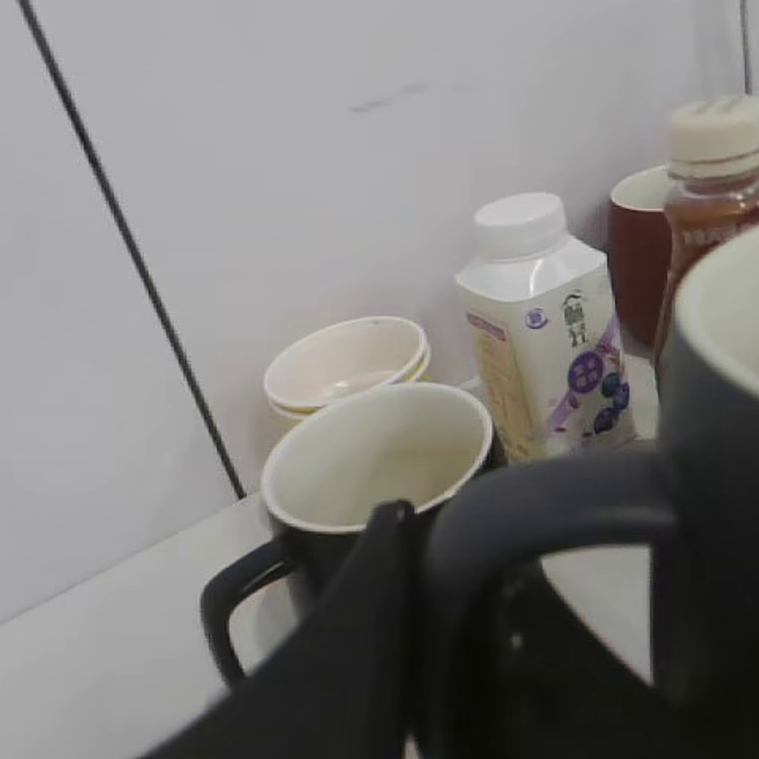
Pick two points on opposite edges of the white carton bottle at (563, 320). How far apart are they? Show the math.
Real size ≈ 6.6 cm
Opposite edges: (473, 348), (613, 306)
Apparent size = √((613 - 473)² + (348 - 306)²) = 146 px
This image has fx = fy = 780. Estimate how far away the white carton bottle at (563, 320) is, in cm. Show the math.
Distance from the camera = focal length · real size / apparent size = 780 · 6.6 / 146 = 35.3 cm
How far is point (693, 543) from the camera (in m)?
0.08
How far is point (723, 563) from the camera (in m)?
0.07
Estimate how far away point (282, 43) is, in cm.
35.7
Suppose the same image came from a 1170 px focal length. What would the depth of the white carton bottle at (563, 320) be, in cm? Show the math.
Distance from the camera = focal length · real size / apparent size = 1170 · 6.6 / 146 = 52.9 cm
